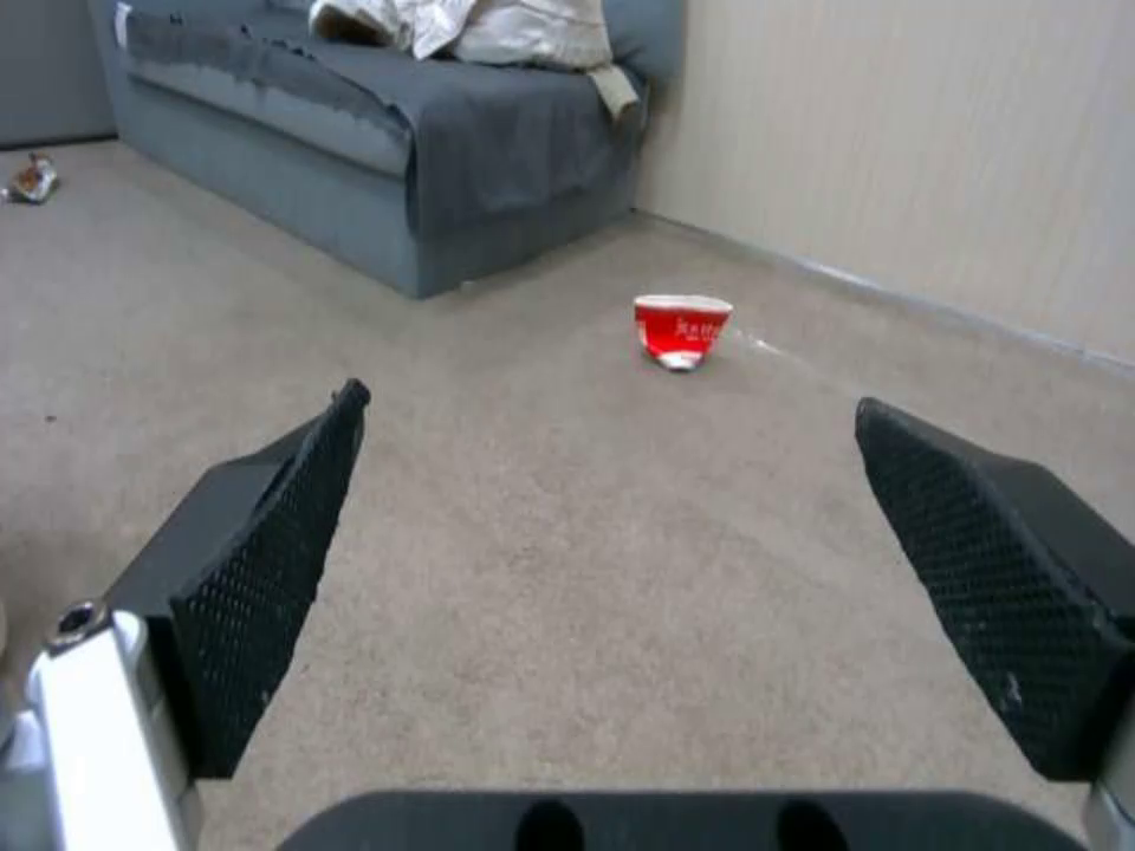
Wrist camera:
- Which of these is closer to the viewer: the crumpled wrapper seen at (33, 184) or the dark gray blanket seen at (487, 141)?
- The dark gray blanket sits closer.
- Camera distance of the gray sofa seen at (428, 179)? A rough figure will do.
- Roughly 923 millimeters from the viewpoint.
